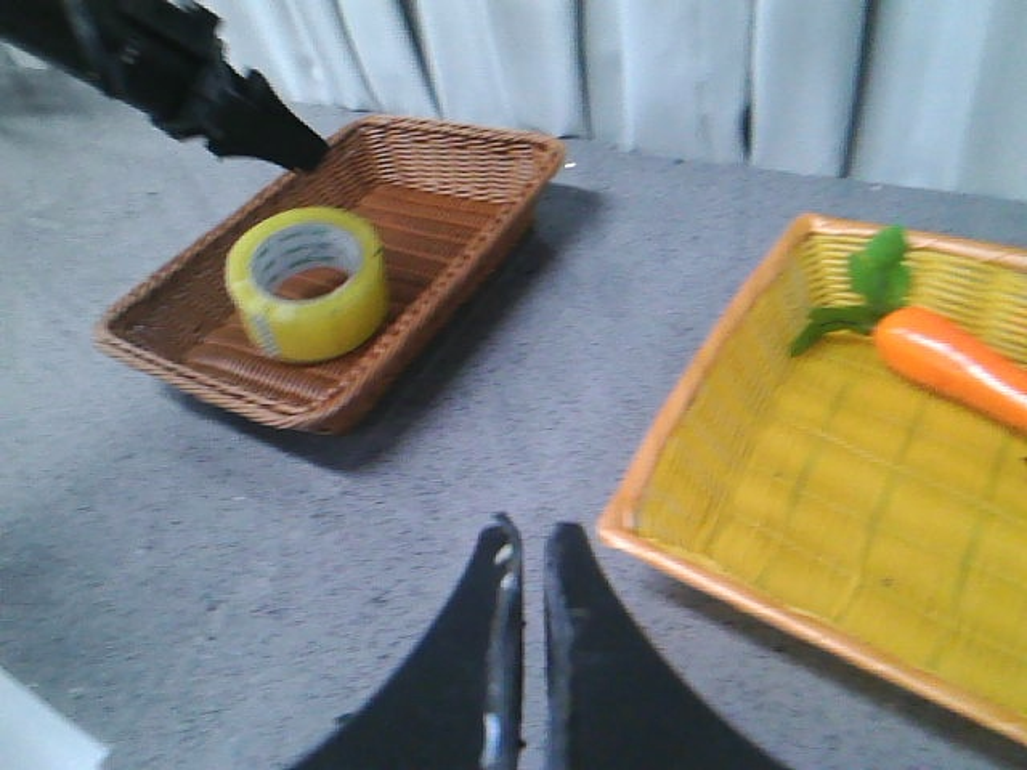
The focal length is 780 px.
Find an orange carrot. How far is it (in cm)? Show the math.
Position in the image: (918, 340)
Edges: (942, 394), (973, 336)
Size in the image = sqrt((973 - 942)^2 + (394 - 336)^2) = 66 px
Physical size: about 3.7 cm
Distance = focal length * physical size / size in the image = 780 * 3.7 / 66 = 43.7 cm
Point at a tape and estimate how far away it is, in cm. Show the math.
Position in the image: (323, 328)
Edges: (238, 308), (383, 259)
Size in the image = sqrt((383 - 238)^2 + (308 - 259)^2) = 153 px
Physical size: about 11.1 cm
Distance = focal length * physical size / size in the image = 780 * 11.1 / 153 = 56.6 cm
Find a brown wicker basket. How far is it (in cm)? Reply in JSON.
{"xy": [446, 191], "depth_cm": 73.0}
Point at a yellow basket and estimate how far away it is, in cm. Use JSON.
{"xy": [807, 488], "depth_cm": 44.9}
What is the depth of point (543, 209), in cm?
70.7
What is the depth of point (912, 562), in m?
0.410
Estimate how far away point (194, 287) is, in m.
0.643
